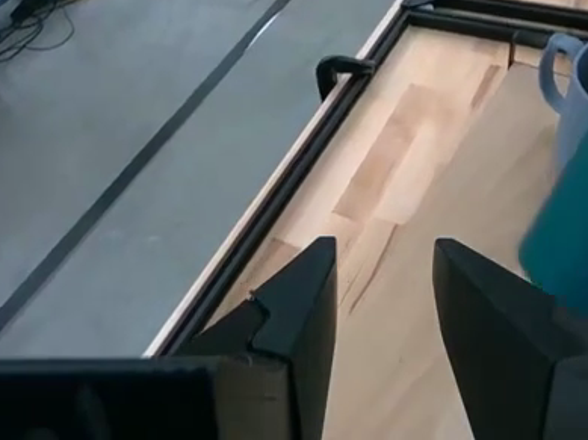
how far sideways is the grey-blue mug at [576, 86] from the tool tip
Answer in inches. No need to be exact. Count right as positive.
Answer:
5
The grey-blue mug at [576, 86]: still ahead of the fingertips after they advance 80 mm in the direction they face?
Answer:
Yes
